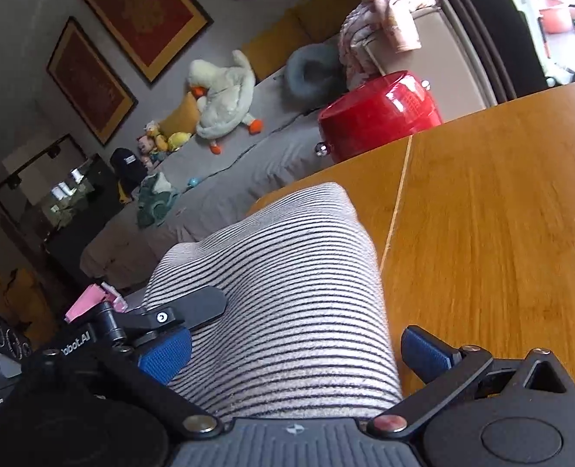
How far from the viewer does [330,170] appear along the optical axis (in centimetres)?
42.5

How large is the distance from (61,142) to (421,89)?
3.226 m

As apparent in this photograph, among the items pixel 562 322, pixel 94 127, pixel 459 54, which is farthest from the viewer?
pixel 94 127

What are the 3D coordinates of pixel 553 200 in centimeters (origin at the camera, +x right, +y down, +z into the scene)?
(15.7, -2.2, 14.3)

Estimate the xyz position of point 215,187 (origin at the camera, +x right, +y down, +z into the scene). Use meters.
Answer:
(-0.343, -0.224, 1.515)

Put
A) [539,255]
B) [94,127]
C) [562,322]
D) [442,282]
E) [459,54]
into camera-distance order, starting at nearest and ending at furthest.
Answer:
1. [562,322]
2. [539,255]
3. [442,282]
4. [459,54]
5. [94,127]

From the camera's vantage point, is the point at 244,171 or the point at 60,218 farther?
the point at 60,218

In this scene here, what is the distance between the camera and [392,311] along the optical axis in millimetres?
174

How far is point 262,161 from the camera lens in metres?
1.244

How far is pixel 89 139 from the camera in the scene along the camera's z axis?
2.504m

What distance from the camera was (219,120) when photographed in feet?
5.512

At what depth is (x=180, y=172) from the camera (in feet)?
6.923

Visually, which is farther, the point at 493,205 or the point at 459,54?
the point at 459,54

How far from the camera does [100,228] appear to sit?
2.418 meters

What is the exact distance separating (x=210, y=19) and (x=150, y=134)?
3.305 feet

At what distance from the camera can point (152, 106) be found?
82.46 inches

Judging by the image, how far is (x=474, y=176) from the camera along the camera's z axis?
21.4 centimetres

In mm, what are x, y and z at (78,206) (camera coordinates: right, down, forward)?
(-1936, -279, 2542)

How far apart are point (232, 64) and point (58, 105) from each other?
6.559 ft

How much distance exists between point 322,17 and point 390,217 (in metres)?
1.523

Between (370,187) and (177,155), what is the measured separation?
1.991 meters

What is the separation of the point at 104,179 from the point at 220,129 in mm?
1636
